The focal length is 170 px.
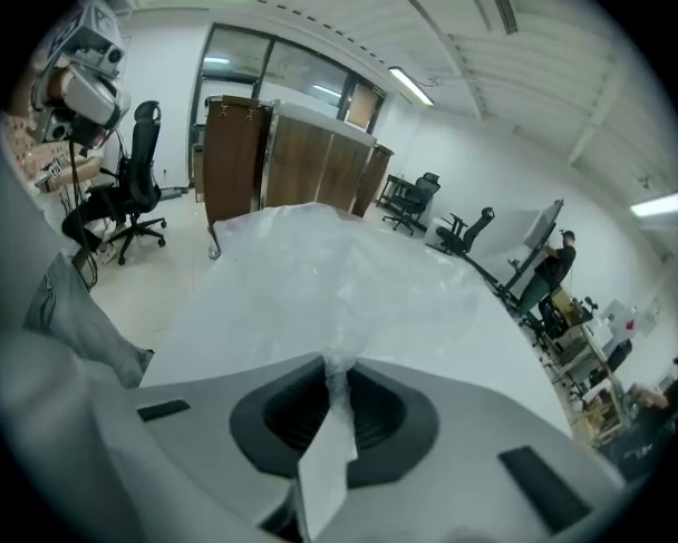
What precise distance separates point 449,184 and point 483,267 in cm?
172.6

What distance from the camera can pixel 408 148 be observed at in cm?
318.9

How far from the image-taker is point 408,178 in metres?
3.39

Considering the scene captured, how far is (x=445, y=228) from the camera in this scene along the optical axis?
7.808 ft

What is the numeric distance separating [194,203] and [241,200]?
1.76 metres

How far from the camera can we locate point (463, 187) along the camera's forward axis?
8.452 ft

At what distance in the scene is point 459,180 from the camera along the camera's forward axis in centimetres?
258.8

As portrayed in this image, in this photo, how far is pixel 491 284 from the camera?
2399 mm

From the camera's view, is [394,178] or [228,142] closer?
[228,142]

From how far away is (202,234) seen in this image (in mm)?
1400

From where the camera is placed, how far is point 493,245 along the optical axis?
237.0 cm

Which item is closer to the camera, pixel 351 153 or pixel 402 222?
pixel 351 153

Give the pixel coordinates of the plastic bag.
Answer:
(337, 268)

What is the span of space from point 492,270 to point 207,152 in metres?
3.98

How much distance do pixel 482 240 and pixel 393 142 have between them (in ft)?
9.97

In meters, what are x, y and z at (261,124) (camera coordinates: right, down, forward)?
(-0.399, -0.763, 0.653)

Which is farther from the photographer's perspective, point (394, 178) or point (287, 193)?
point (394, 178)

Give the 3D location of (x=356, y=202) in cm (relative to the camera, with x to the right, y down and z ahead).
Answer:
(15.0, -59.8, 138.3)
